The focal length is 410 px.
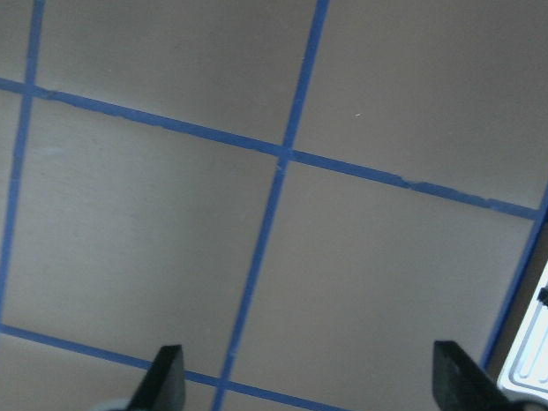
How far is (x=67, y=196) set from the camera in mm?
387

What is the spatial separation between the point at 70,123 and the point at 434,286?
1.216 feet

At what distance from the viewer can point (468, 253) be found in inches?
14.86

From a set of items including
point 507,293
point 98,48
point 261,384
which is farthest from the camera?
point 261,384

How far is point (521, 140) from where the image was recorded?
355mm

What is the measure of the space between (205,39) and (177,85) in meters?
0.05

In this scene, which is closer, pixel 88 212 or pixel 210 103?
pixel 210 103

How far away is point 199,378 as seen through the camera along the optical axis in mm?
418

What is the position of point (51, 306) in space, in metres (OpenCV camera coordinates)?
(-0.223, 0.101, 0.411)

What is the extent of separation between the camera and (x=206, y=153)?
372 mm

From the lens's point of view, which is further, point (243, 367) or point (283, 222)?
point (243, 367)

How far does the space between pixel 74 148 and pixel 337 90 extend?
0.805ft

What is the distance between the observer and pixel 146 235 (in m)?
0.39

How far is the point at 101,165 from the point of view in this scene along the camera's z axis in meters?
0.38

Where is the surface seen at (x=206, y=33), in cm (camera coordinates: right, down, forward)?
(-5.9, -14.8, 35.1)

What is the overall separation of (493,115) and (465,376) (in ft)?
0.98

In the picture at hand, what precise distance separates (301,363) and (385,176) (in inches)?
7.97

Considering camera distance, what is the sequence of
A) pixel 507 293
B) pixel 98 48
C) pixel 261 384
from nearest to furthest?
pixel 98 48 → pixel 507 293 → pixel 261 384

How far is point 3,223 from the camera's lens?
0.40 m

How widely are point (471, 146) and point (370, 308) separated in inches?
6.91

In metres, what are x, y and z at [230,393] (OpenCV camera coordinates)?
(-0.044, 0.193, 0.420)

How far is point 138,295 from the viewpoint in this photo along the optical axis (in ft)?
1.32

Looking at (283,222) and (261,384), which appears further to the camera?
(261,384)
